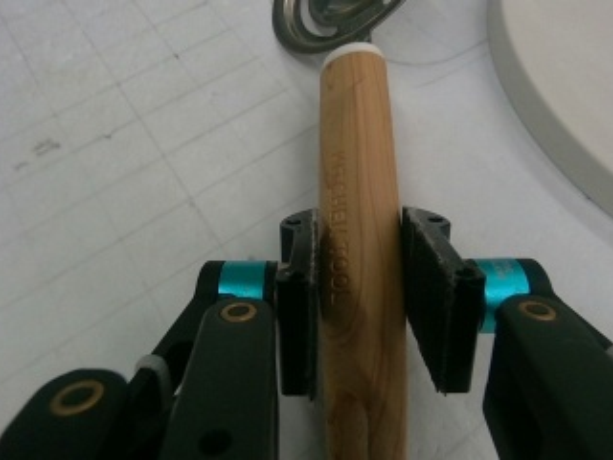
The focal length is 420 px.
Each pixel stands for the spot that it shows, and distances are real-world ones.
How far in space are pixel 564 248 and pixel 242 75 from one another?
0.117 metres

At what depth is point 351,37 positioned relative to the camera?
0.144m

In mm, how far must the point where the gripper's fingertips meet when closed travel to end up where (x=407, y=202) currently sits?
26

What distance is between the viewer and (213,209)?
0.125 m

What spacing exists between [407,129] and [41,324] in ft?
0.398

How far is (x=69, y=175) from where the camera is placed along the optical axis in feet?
0.441

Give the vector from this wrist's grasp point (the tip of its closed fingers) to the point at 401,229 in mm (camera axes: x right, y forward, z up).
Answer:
(8, -23, 8)

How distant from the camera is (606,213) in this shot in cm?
11.7

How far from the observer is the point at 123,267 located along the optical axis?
12.0 cm

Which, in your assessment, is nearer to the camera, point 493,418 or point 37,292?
point 493,418

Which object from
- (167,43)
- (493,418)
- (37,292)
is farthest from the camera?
(167,43)

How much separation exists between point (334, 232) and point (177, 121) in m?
0.083

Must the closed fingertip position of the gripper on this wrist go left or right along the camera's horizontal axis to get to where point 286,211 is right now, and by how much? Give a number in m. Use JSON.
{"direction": "left", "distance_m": 0.018}

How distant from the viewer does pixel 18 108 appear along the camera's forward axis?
0.148 metres

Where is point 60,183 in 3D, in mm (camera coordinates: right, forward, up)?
(-78, 133, 15)

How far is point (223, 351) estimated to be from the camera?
0.191ft

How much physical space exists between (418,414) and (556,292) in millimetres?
49

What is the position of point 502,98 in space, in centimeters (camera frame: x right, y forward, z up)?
(6.6, 13.8, 4.4)

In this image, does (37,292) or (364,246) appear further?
(37,292)

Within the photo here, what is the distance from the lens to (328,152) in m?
0.093

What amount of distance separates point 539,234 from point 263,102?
0.096m

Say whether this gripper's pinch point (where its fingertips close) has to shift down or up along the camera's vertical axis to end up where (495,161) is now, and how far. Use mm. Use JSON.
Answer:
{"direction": "up", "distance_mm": 29}

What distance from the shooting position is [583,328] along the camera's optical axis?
0.059 metres

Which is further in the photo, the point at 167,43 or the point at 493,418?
the point at 167,43

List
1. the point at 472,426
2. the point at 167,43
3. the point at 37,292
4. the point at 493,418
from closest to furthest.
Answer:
the point at 493,418
the point at 472,426
the point at 37,292
the point at 167,43

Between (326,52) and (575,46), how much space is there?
8.1 cm

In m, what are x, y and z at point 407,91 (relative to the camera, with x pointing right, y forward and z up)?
(0.034, 0.141, 0.047)
